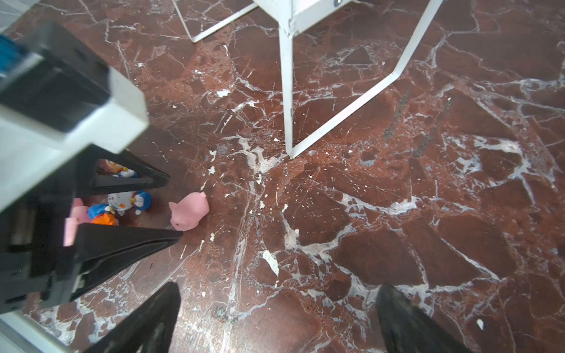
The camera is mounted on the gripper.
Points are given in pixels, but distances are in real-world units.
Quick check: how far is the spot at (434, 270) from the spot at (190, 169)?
About 30.3 centimeters
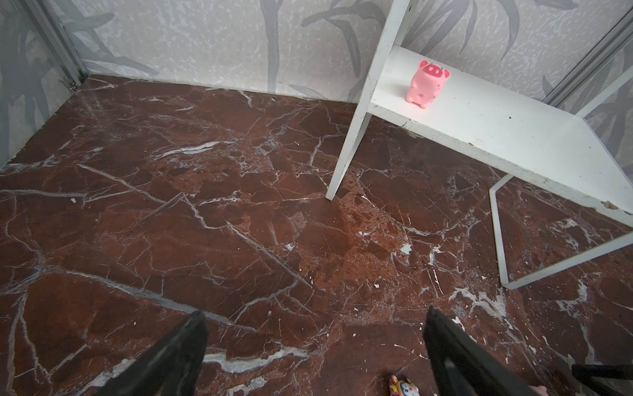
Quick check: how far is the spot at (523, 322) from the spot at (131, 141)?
About 62.8 centimeters
